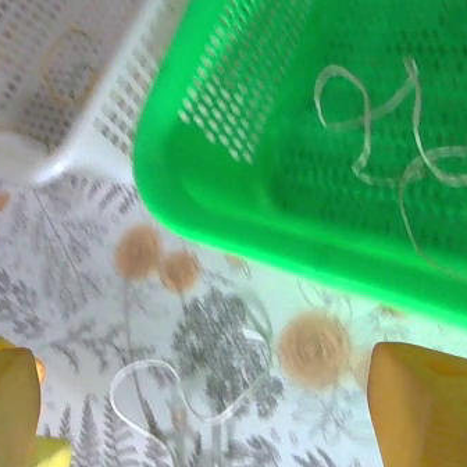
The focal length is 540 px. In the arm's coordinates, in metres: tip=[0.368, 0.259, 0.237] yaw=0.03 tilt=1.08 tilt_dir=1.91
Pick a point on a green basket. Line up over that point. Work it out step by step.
Green basket: pixel (207, 167)
Where the gripper would land: (431, 448)
Offset right in the image: about -0.082 m
Offset up in the image: about 0.152 m
Image right, in the arm's axes = (cos(yaw), sin(yaw)) = (cos(0.03), sin(0.03)) = (1.000, 0.030)
Image up, in the arm's axes = (-sin(yaw), cos(yaw)) = (-0.030, 1.000)
Move = offset right * image right + offset up * image up = -0.082 * (1.000, 0.030) + 0.152 * (-0.030, 1.000) = (-0.087, 0.150) m
Goal = tip + move = (0.368, 0.259) + (-0.087, 0.150) = (0.281, 0.409) m
Distance to move = sqrt((-0.087)^2 + 0.150^2) = 0.173 m
Lined up before moving (within 0.02 m)? 0.173 >= 0.02, so no
